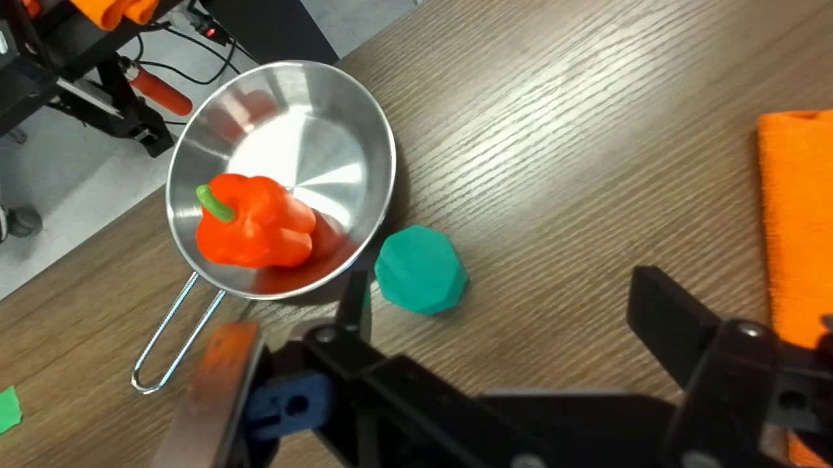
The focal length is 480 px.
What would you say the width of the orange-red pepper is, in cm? 5.9 centimeters
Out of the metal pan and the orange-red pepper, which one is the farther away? the metal pan
